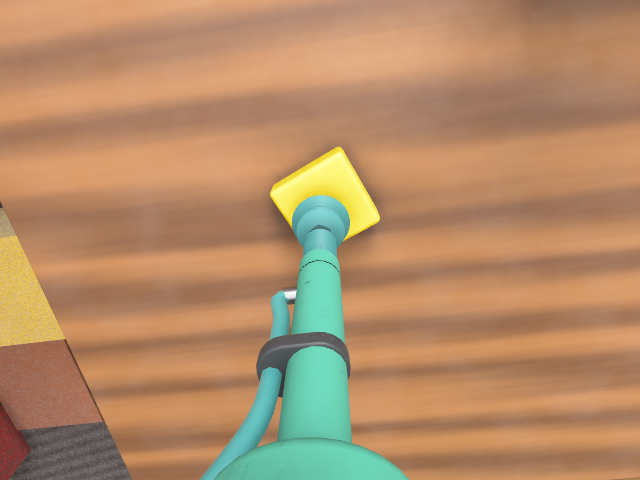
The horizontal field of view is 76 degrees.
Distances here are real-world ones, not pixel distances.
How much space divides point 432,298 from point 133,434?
0.902 ft

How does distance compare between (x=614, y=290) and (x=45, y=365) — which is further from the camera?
(x=45, y=365)

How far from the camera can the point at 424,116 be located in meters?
0.241

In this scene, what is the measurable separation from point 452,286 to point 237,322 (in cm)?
15.7

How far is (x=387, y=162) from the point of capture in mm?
252

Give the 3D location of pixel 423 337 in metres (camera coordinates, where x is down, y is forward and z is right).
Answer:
(0.073, 0.304, 0.077)

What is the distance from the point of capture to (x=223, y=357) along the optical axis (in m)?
0.314

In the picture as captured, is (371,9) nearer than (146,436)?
Yes

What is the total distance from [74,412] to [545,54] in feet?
5.201

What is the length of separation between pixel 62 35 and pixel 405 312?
0.272m

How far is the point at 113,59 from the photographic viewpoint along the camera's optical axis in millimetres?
230

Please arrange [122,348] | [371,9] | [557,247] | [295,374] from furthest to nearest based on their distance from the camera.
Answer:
[122,348]
[557,247]
[371,9]
[295,374]

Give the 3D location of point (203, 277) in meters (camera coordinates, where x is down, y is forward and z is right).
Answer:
(0.026, 0.286, -0.082)

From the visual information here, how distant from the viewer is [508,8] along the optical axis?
0.218 m

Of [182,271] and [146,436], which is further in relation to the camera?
[146,436]

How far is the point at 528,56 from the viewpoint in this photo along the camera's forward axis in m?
0.227

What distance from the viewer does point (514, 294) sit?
28.9cm

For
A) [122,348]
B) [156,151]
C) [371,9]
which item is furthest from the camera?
[122,348]

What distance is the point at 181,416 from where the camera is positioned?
0.339 metres

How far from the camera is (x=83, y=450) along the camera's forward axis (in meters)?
1.410

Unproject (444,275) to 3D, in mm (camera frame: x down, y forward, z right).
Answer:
(25, 283, 86)

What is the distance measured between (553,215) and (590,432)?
20.6 cm

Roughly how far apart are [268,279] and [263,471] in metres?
0.219
